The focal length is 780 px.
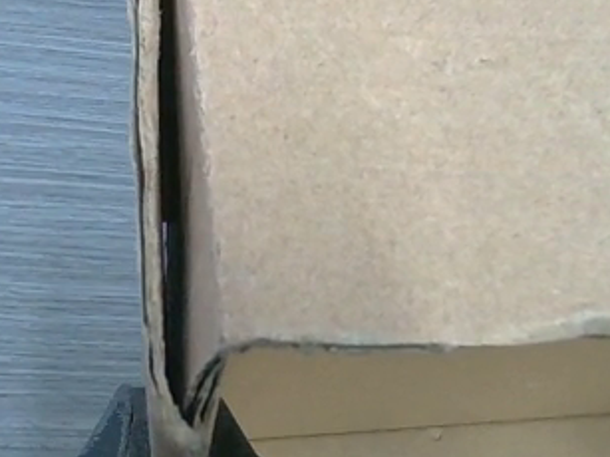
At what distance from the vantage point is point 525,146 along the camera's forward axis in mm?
92

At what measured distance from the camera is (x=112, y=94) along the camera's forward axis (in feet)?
1.014

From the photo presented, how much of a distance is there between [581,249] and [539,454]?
189mm

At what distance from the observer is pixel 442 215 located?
86 mm

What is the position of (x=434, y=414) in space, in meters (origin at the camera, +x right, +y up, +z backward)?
(0.040, -0.058, -0.245)

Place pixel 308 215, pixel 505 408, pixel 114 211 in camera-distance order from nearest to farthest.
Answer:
1. pixel 308 215
2. pixel 505 408
3. pixel 114 211

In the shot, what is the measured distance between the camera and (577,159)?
0.093m

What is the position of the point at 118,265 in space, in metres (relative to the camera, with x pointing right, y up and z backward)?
(-0.065, -0.013, -0.267)

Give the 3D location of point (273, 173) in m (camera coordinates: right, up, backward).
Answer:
(-0.004, 0.006, -0.084)

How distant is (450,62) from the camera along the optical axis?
96 millimetres

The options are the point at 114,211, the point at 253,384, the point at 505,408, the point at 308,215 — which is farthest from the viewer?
the point at 114,211

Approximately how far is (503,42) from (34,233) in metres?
0.204

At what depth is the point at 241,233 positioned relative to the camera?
0.080m

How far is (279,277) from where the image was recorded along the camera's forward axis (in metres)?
0.078

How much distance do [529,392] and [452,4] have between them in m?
0.174

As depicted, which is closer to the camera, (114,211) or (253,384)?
(253,384)

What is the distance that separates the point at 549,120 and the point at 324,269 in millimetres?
34

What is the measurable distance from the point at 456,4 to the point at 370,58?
0.55 inches

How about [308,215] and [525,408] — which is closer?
[308,215]

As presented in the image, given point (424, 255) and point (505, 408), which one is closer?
point (424, 255)

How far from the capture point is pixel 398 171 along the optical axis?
0.087m

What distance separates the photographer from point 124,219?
10.97 inches
